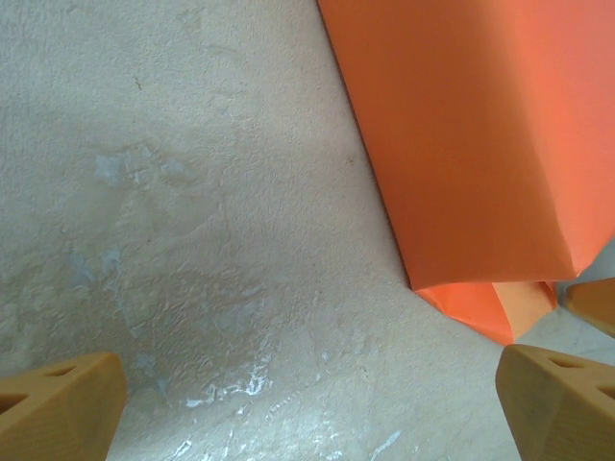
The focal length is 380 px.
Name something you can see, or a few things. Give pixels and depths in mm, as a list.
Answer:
- paper (471, 134): 123 mm

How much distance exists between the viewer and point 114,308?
11.0cm

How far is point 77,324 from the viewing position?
10.5 cm

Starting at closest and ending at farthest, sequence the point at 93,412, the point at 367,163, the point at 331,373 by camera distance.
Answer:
1. the point at 93,412
2. the point at 331,373
3. the point at 367,163

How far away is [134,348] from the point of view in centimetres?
11.2

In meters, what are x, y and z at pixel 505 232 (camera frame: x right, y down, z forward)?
(0.067, 0.002, 0.124)

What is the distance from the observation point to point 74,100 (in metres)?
0.11

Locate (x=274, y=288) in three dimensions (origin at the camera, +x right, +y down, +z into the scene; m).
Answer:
(-0.011, 0.022, 0.137)

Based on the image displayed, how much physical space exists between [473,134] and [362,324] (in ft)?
0.28

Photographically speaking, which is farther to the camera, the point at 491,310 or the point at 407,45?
the point at 491,310

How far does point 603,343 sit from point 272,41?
29.7cm

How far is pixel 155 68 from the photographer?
12.4cm

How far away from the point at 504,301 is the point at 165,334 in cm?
17.6

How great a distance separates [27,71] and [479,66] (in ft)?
0.44

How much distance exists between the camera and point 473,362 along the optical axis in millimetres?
189

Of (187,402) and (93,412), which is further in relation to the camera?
(187,402)

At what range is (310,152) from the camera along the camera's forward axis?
0.500 feet

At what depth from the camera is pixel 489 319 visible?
0.628ft
